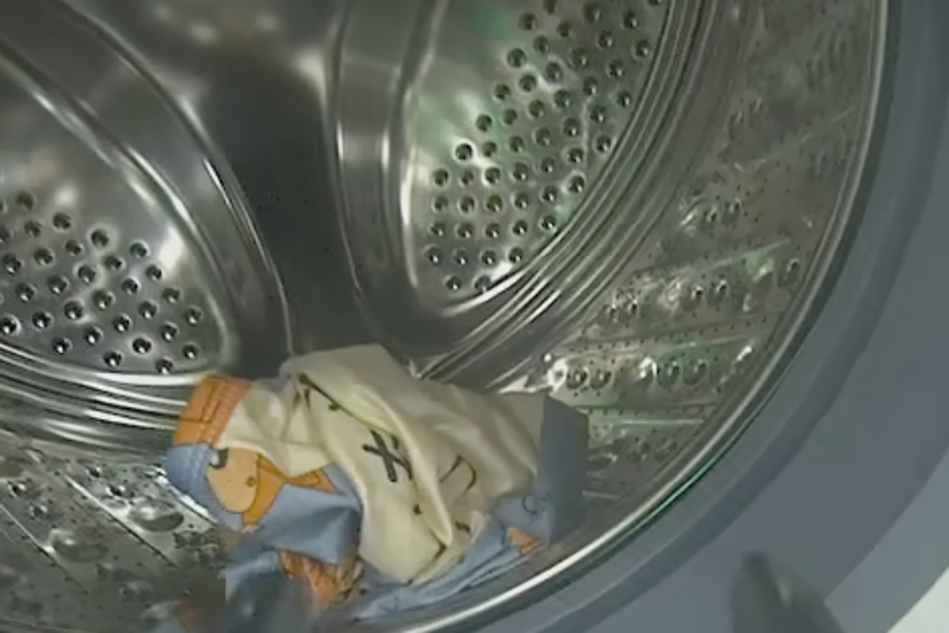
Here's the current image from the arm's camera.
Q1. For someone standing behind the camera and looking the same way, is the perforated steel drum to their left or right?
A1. left

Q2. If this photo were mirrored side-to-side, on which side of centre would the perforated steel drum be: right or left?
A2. right

